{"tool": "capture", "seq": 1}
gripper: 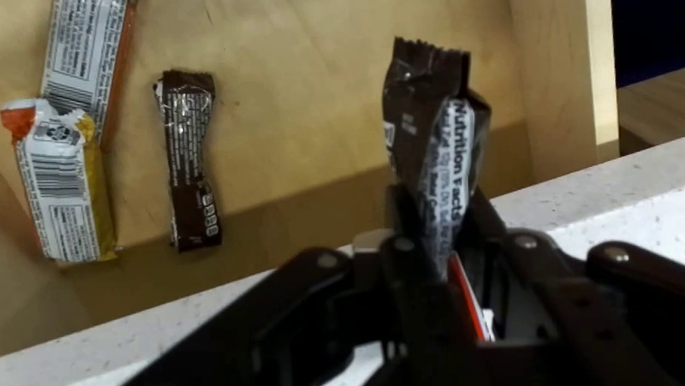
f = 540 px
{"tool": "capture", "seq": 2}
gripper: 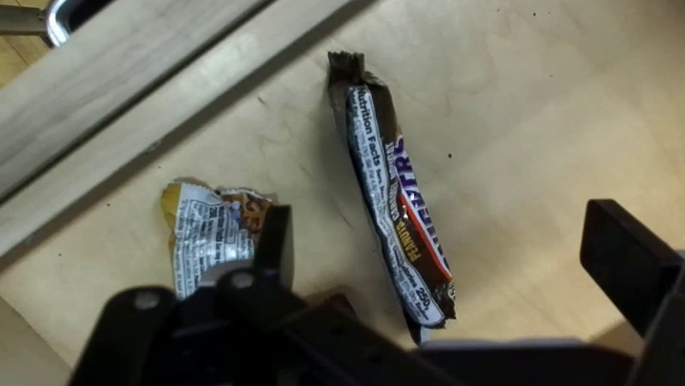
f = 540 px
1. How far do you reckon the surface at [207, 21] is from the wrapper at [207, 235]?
130 mm
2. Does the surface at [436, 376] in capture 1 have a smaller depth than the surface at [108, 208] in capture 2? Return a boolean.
True
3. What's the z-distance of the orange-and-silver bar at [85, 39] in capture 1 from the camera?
289 mm
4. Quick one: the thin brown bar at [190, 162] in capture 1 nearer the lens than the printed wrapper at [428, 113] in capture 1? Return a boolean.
False
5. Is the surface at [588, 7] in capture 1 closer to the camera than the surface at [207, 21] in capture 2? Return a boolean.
False
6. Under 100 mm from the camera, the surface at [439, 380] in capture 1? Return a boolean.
True
